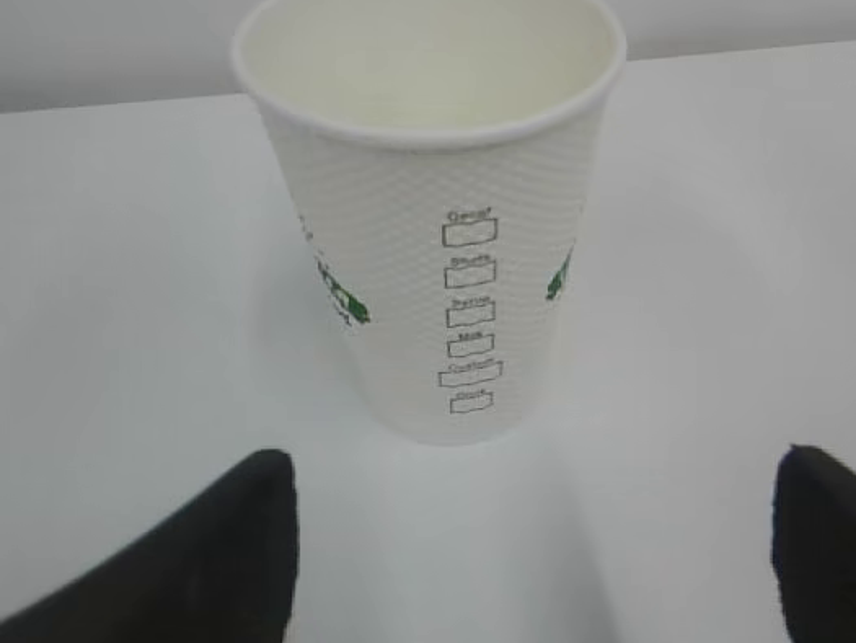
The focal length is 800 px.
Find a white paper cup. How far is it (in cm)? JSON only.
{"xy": [429, 93], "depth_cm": 23.0}
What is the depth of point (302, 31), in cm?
19.6
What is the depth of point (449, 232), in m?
0.169
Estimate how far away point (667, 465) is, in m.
0.234
